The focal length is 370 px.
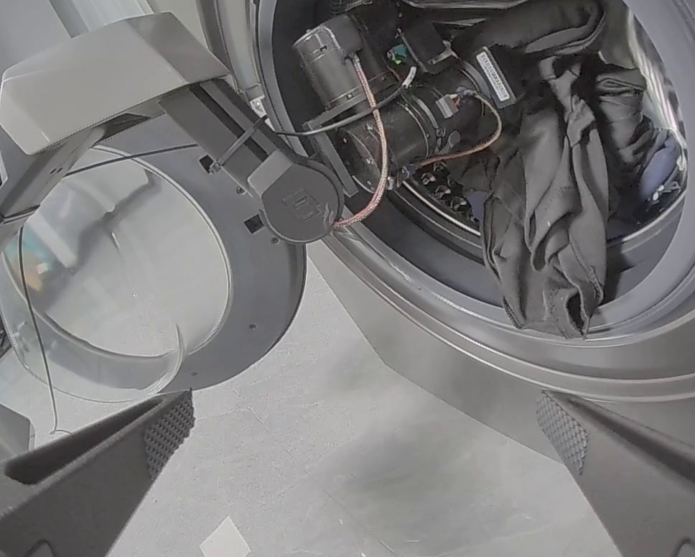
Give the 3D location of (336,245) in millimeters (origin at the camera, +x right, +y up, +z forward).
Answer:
(-13, 38, 432)

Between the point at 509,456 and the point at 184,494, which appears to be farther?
the point at 184,494

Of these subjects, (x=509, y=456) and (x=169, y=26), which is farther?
(x=509, y=456)

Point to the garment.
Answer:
[551,200]

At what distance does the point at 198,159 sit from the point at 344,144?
161 millimetres

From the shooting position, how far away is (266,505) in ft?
1.981

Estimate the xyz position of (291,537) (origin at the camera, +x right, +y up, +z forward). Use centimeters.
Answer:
(-8.8, -41.6, 54.4)

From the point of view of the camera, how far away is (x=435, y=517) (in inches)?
18.84

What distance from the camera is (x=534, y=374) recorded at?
314mm

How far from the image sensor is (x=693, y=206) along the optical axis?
11.6cm

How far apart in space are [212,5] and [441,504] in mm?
639

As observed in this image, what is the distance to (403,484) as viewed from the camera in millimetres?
536

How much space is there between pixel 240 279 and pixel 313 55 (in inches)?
10.32

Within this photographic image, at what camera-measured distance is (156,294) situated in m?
0.422

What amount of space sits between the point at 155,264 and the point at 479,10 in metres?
0.487

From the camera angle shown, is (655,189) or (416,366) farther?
(416,366)

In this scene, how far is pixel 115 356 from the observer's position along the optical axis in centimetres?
47.5

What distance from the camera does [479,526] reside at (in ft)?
1.450
